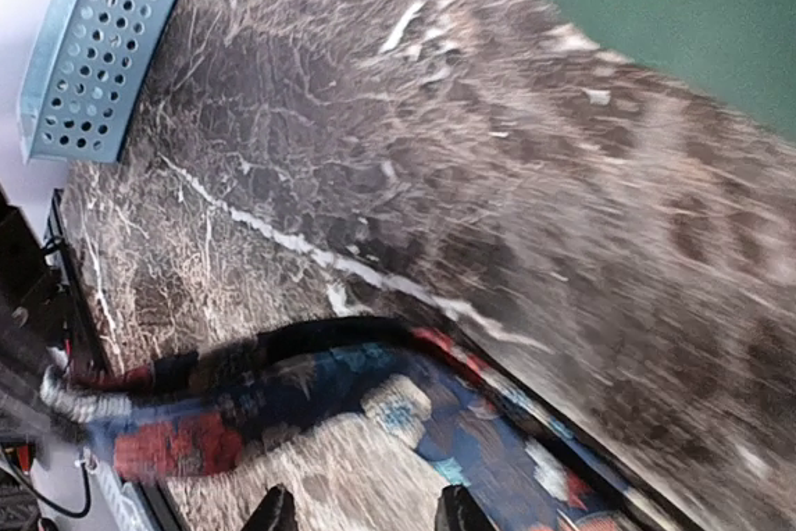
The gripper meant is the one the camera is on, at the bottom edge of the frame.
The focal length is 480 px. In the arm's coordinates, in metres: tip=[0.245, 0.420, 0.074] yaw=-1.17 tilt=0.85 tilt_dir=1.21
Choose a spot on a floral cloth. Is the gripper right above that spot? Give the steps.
Floral cloth: pixel (463, 419)
Going straight down, the gripper lands at: (478, 450)
Error right in the picture ≈ -0.006 m
Error up in the picture ≈ 0.009 m
Picture right, in the arm's axes = (cos(yaw), sin(yaw)) = (cos(-1.17), sin(-1.17)) = (0.390, -0.921)
Picture up, in the arm's axes = (-sin(yaw), cos(yaw)) = (0.921, 0.390)
Move = error right · picture right + error up · picture up = -0.006 · (0.390, -0.921) + 0.009 · (0.921, 0.390) = (0.006, 0.009) m
New position = tip + move = (0.245, 0.420) + (0.006, 0.009) = (0.251, 0.429) m
Distance to move = √(0.006² + 0.009²) = 0.011 m
Lined up (within 0.02 m)? 0.011 < 0.02, so yes
